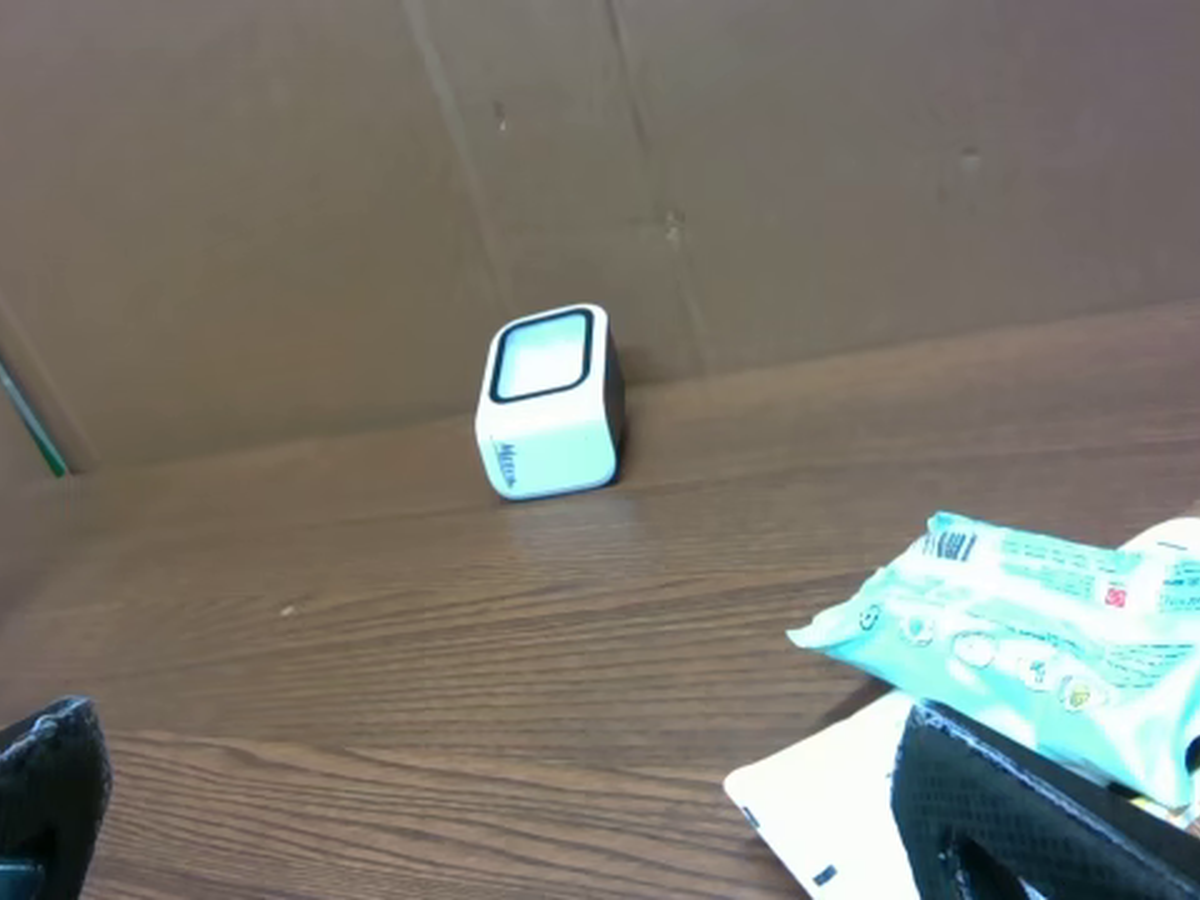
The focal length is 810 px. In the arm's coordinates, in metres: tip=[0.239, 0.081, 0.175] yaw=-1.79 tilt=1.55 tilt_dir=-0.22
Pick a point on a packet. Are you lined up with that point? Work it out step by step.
Packet: at (1091, 646)
Spot straight below the gripper: below the image
Offset right in the image ≈ 0.136 m
Offset up in the image ≈ 0.113 m
Image right, in the arm's axes = (cos(yaw), sin(yaw)) = (cos(-1.79), sin(-1.79)) = (-0.217, -0.976)
Image up, in the arm's axes = (-sin(yaw), cos(yaw)) = (0.976, -0.217)
Move = offset right × image right + offset up × image up = 0.136 × (-0.217, -0.976) + 0.113 × (0.976, -0.217) = (0.081, -0.157) m
Goal = tip + move = (0.239, 0.081) + (0.081, -0.157) = (0.320, -0.076) m
Distance to move = √(0.081² + (-0.157)²) = 0.177 m
Lined up (within 0.02 m)? 0.177 ≥ 0.02, so no
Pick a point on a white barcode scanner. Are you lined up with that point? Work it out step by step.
White barcode scanner: at (551, 403)
Spot straight below the gripper: below the image
Offset right in the image ≈ -0.011 m
Offset up in the image ≈ 0.419 m
Image right, in the arm's axes = (cos(yaw), sin(yaw)) = (cos(-1.79), sin(-1.79)) = (-0.217, -0.976)
Image up, in the arm's axes = (-sin(yaw), cos(yaw)) = (0.976, -0.217)
Move = offset right × image right + offset up × image up = -0.011 × (-0.217, -0.976) + 0.419 × (0.976, -0.217) = (0.411, -0.080) m
Goal = tip + move = (0.239, 0.081) + (0.411, -0.080) = (0.650, 0.001) m
Distance to move = √(0.411² + (-0.080)²) = 0.419 m
Lined up (within 0.02 m)? 0.419 ≥ 0.02, so no
